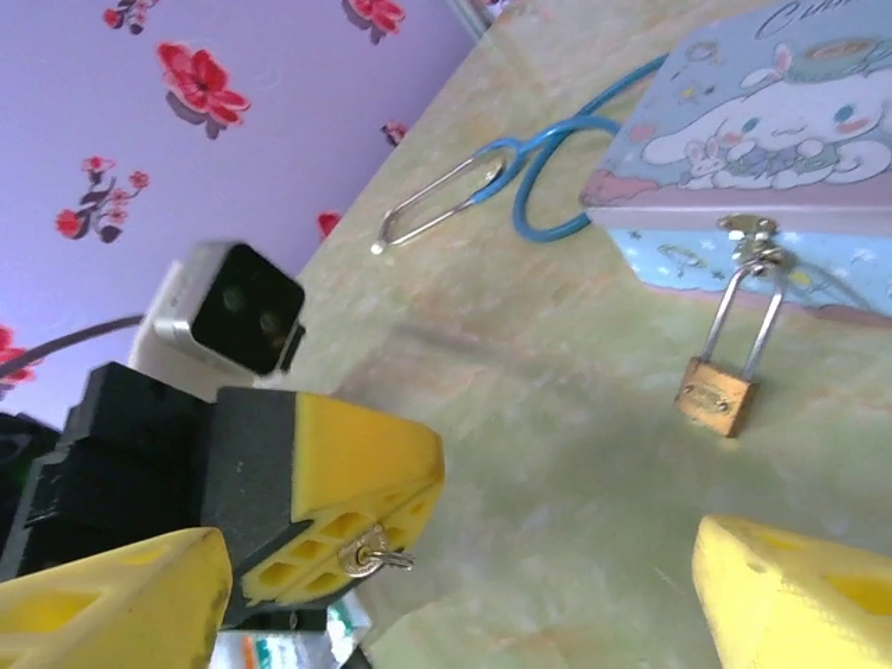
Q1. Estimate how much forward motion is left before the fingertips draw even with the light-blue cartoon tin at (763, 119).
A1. Estimated 172 millimeters.

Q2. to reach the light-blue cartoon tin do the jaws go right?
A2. yes

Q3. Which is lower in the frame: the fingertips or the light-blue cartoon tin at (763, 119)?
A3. The fingertips are lower in the frame.

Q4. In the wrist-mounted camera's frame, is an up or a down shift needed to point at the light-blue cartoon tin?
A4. Looks like up.

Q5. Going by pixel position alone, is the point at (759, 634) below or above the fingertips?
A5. In the image, the point at (759, 634) is below the fingertips.

